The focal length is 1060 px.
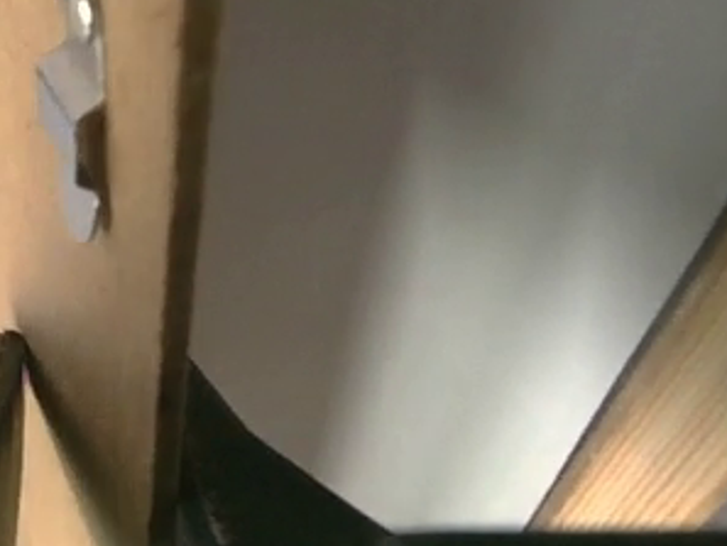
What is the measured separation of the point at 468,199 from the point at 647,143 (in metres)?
0.04

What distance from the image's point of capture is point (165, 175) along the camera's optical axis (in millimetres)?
76

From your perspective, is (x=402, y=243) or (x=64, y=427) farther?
(x=402, y=243)

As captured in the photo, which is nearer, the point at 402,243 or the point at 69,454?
the point at 69,454

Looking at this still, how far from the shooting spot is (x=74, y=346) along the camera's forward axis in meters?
0.11

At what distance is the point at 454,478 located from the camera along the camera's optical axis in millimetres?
225

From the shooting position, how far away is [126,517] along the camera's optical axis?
111 millimetres

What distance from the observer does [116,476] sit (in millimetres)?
110

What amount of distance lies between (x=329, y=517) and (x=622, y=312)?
0.09m

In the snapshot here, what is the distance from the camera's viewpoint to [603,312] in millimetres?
172

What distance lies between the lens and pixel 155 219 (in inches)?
3.18

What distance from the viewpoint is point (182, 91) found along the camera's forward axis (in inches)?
2.79

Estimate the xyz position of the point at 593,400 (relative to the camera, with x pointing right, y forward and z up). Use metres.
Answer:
(0.035, 0.183, -0.020)

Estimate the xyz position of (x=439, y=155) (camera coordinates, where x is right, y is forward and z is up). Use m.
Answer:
(0.011, 0.180, 0.019)

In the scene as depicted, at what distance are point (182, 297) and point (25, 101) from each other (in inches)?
1.38

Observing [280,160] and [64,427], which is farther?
[280,160]

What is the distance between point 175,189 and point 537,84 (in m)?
0.09

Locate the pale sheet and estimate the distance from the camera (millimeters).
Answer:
(446,3), 163 millimeters
